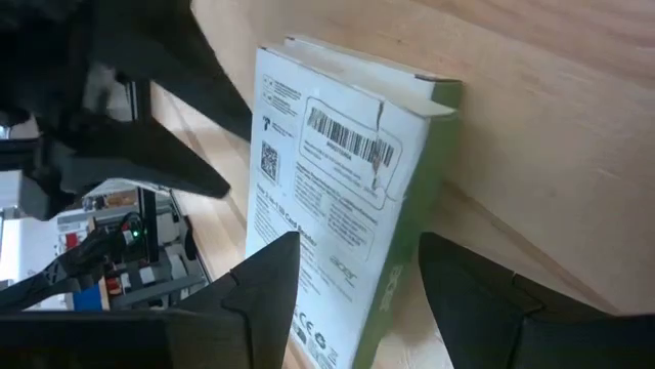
camera to the spot at [330, 17] distance pls
Use centimetres.
12
camera to the spot at [245, 300] distance pls
Use centimetres.
6
camera to the spot at [469, 281] distance pls
Use centimetres.
8
camera to the spot at [42, 132] distance pls
Use centimetres.
16
camera to the spot at [209, 56] distance pls
Use centimetres.
16
camera to the spot at [321, 264] distance pls
Use centimetres.
12
